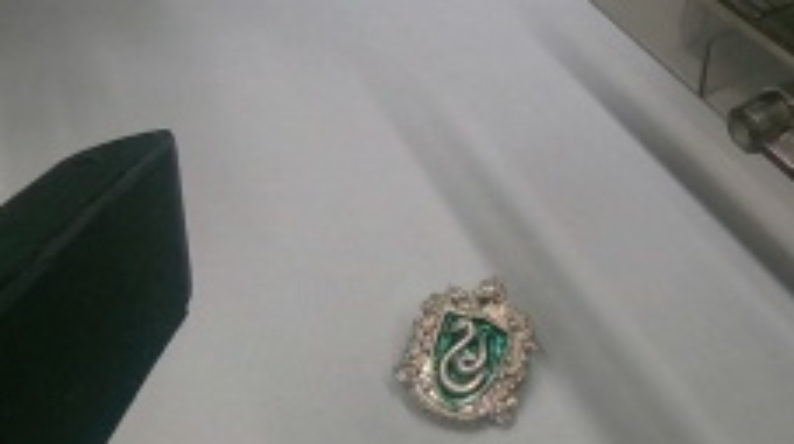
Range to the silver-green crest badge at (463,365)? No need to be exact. around 20 centimeters
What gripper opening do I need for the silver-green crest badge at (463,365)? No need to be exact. around 3 centimeters
